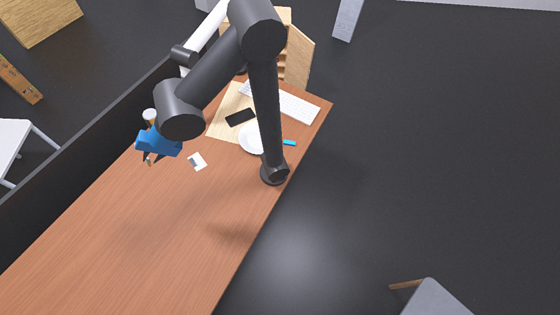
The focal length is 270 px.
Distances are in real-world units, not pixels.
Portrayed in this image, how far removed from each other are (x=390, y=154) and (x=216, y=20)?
1.777 m

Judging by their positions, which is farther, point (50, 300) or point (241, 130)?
point (241, 130)

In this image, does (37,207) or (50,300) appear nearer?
(50,300)

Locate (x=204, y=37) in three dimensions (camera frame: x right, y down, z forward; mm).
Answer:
(-305, -485, 1088)

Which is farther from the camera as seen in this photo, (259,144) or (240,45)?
(259,144)

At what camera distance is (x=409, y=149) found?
2.339 meters

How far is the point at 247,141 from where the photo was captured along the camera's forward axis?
1.300 m

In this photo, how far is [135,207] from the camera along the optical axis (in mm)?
1115

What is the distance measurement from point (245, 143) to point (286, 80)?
4.469 ft

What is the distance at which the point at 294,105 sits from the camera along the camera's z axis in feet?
4.645

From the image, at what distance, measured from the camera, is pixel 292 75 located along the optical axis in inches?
92.68

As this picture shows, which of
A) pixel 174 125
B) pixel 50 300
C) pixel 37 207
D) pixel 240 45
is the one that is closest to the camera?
pixel 240 45

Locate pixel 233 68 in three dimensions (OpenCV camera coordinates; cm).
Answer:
(-9.8, -18.7, 56.4)

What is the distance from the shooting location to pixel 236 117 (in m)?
1.363

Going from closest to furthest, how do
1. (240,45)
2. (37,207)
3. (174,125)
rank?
1. (240,45)
2. (174,125)
3. (37,207)

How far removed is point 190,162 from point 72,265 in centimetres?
57.3

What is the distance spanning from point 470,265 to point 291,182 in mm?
1389

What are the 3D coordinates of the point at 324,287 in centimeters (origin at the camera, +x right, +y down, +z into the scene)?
(29.2, 84.8, 175.8)

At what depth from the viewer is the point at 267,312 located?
1667 mm

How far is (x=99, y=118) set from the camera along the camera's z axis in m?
1.190

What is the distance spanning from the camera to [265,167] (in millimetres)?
1126

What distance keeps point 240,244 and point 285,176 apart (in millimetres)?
333

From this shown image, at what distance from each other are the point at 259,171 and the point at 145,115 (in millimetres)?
565
